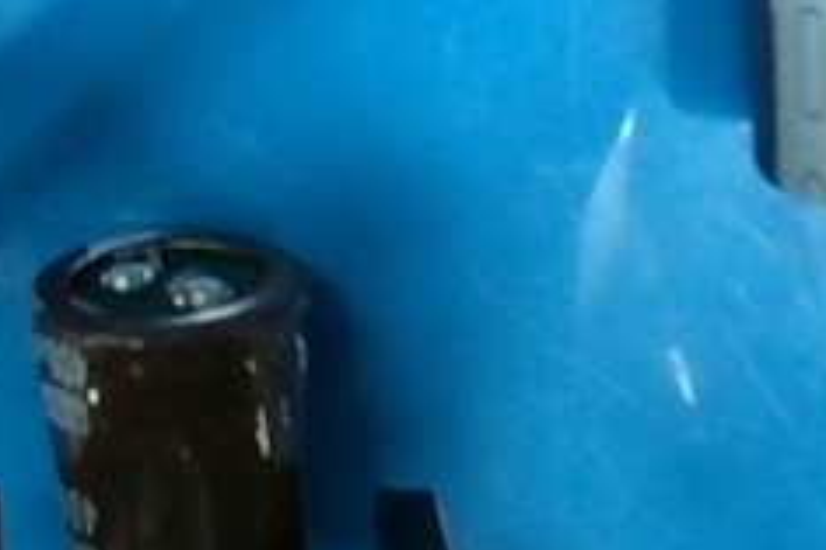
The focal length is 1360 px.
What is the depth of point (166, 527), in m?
0.14
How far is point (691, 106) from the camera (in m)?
0.15
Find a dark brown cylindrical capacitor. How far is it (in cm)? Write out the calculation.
Position in the image: (166, 327)
Edges: (73, 538), (304, 533)
Size in pixels = √((304 - 73)² + (538 - 533)²) = 231 px
Physical size ≈ 2.4 cm
Distance = focal length × physical size / size in pixels = 1360 × 2.4 / 231 = 14.1 cm
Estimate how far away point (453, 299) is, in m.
0.16
